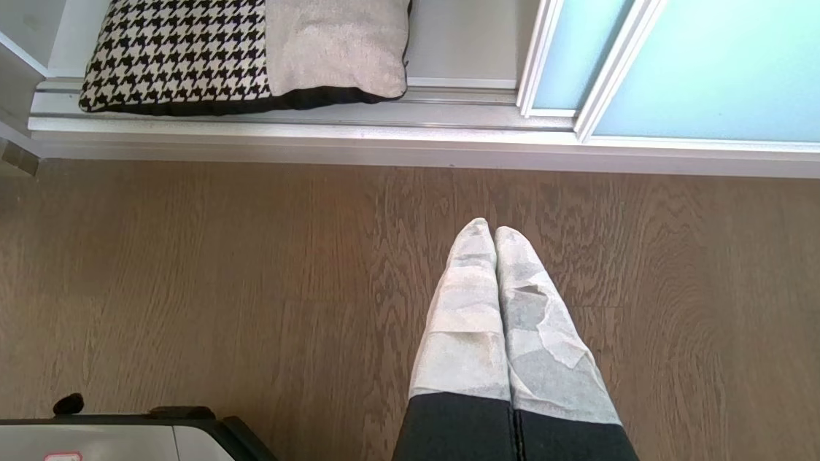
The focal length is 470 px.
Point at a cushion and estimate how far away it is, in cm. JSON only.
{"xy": [197, 57], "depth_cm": 58.4}
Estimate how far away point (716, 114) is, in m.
0.608
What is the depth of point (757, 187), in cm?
73.7
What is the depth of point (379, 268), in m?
0.710
